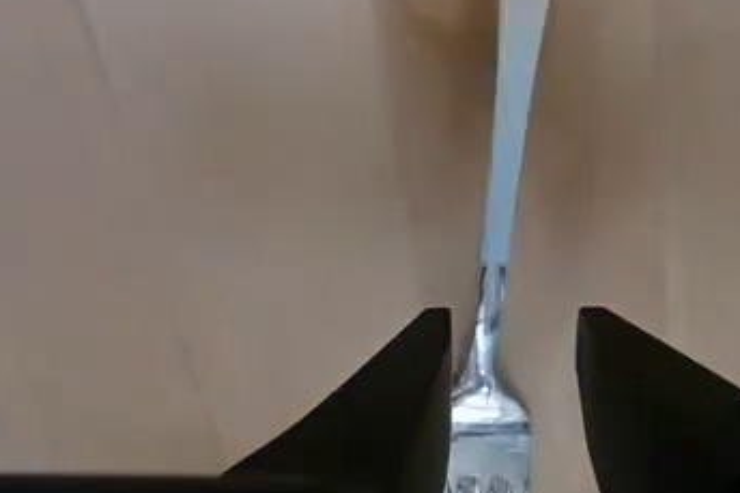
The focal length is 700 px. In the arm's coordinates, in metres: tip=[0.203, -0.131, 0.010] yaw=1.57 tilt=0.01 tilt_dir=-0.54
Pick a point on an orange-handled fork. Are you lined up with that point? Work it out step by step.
Orange-handled fork: at (504, 188)
Going straight down, the gripper lands at: (502, 268)
Error right in the picture: about 0.000 m
Error up in the picture: about 0.016 m
Picture right, in the arm's axes = (cos(yaw), sin(yaw)) = (cos(1.57), sin(1.57)) = (0.001, 1.000)
Picture up, in the arm's axes = (-sin(yaw), cos(yaw)) = (-1.000, 0.001)
Move = error right * picture right + error up * picture up = 0.000 * (0.001, 1.000) + 0.016 * (-1.000, 0.001) = (-0.016, 0.000) m
New position = tip + move = (0.203, -0.131) + (-0.016, 0.000) = (0.187, -0.131) m
Distance to move = sqrt((-0.016)^2 + 0.000^2) = 0.016 m
Lined up (within 0.02 m)? 0.016 < 0.02, so yes
